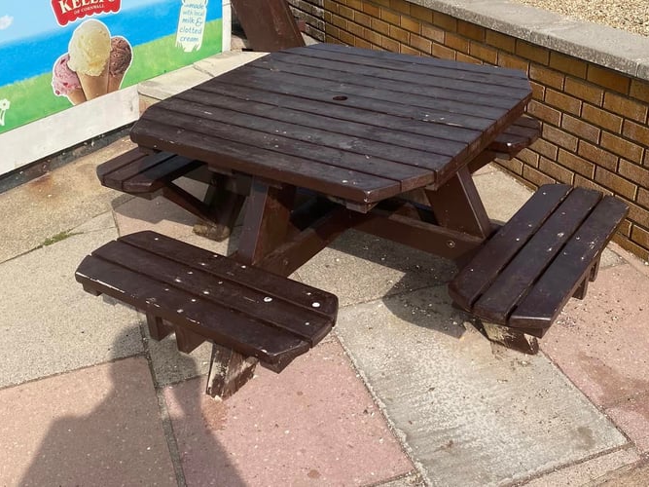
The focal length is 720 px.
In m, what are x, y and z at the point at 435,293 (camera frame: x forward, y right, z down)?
(3.18, 0.49, 0.22)

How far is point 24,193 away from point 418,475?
3.21 m

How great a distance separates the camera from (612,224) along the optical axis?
2.77m

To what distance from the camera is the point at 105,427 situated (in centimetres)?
255

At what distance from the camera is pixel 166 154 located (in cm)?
356

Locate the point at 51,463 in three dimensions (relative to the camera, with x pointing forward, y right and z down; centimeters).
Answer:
(242, -92, 74)

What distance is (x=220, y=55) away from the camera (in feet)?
18.9

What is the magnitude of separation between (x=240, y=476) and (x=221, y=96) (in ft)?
5.22

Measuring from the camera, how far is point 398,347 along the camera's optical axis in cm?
286

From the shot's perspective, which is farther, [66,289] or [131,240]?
[66,289]

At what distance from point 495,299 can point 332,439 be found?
73 centimetres

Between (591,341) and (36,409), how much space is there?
7.03 feet

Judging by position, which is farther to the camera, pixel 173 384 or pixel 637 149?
pixel 637 149

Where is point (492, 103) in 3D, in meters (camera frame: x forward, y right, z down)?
(2.83, 0.67, -0.55)

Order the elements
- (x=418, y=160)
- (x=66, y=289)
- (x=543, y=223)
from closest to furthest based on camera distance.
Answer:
1. (x=418, y=160)
2. (x=543, y=223)
3. (x=66, y=289)

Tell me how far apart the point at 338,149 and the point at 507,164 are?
78.2 inches

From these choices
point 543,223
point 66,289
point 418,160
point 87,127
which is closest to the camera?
point 418,160

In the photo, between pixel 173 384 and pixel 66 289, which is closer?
pixel 173 384

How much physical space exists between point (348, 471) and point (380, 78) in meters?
1.75

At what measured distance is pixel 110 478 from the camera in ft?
7.70

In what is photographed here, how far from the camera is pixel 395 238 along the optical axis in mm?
3147

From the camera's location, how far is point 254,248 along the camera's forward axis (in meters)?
2.84

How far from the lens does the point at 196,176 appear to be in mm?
3601
